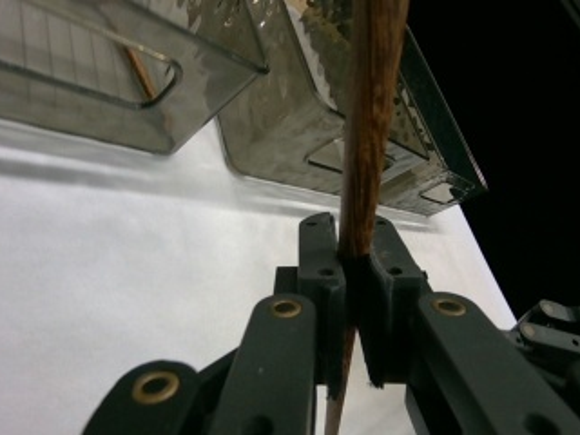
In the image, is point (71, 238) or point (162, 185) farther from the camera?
point (162, 185)

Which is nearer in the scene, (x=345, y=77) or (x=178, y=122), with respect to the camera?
(x=178, y=122)

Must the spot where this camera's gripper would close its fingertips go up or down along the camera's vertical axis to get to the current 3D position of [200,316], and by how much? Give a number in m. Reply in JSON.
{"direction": "down", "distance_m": 0.039}

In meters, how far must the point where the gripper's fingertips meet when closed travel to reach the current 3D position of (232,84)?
0.099

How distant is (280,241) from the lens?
0.834 feet

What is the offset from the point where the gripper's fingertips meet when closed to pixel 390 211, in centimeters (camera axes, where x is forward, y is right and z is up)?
(29.5, 9.0, 1.4)

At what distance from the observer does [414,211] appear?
1.448ft

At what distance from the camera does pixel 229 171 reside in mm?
248

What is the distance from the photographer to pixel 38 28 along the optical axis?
19.0 centimetres

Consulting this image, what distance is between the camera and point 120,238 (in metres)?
0.175

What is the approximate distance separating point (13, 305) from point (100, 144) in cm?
8.3

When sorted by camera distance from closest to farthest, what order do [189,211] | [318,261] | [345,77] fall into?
[318,261] < [189,211] < [345,77]

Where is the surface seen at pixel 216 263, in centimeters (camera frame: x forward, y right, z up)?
(20.8, -3.8, -2.4)

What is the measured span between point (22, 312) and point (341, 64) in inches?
13.62

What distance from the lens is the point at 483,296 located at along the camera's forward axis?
1.659ft

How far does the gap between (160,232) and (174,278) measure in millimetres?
23

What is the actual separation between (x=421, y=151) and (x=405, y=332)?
0.283 metres

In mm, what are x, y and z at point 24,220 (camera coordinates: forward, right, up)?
(150, -98, -1)

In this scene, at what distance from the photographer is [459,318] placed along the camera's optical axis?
0.066 m

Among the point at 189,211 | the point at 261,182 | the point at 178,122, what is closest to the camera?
the point at 178,122

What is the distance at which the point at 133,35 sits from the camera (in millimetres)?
137

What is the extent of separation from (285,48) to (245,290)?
0.137 metres

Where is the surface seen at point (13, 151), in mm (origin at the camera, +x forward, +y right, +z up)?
(158, -108, 26)

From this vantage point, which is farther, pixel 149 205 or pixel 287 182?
pixel 287 182

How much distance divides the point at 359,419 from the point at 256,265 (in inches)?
4.43

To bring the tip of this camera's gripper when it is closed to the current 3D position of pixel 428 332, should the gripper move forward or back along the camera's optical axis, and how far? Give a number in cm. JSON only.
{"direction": "back", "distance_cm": 4.9}

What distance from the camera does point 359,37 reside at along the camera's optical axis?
0.209 ft
